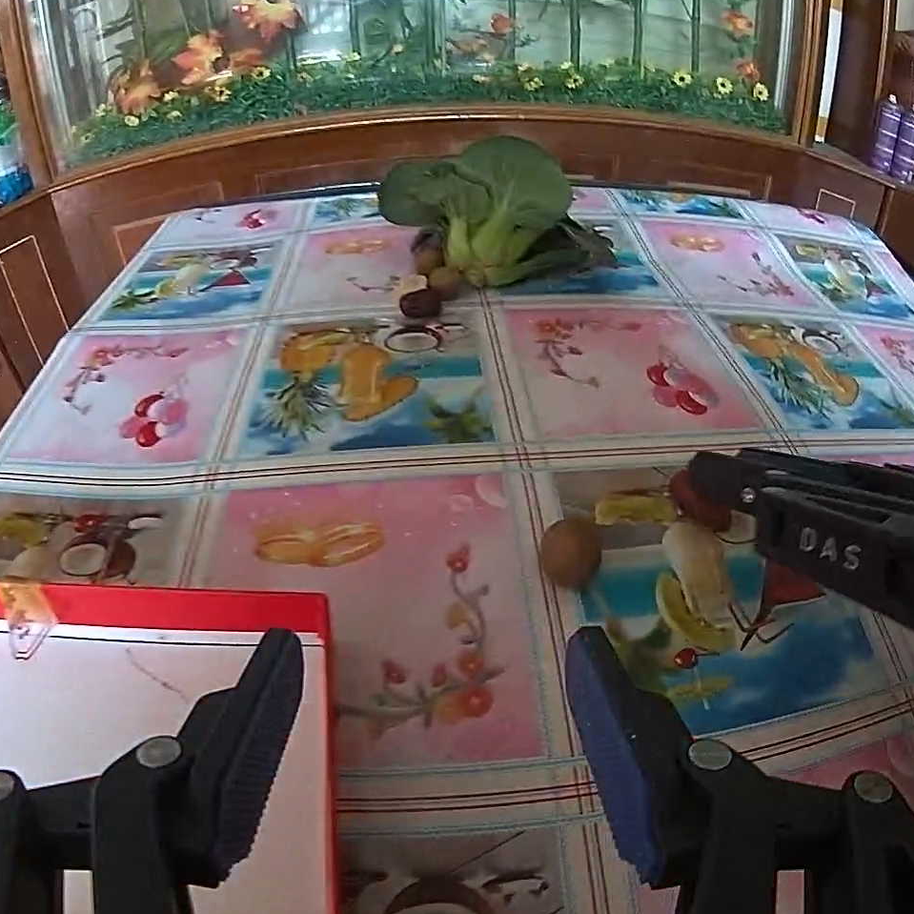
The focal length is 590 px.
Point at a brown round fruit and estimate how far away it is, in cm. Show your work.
Pixel: (572, 550)
Edges: (565, 590), (575, 518)
Span in the image = √((575 − 565)² + (590 − 518)²) = 73 px
True span ≈ 2.6 cm
Distance from the camera = focal length × true span ÷ span in the image = 590 × 2.6 ÷ 73 = 21.0 cm
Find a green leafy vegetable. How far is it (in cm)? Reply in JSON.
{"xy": [486, 210], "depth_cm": 33.4}
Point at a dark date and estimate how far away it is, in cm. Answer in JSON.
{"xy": [416, 302], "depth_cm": 33.5}
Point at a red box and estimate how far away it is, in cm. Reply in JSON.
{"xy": [76, 605], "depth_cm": 17.6}
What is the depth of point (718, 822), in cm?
6.1
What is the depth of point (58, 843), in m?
0.061
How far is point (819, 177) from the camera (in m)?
1.013
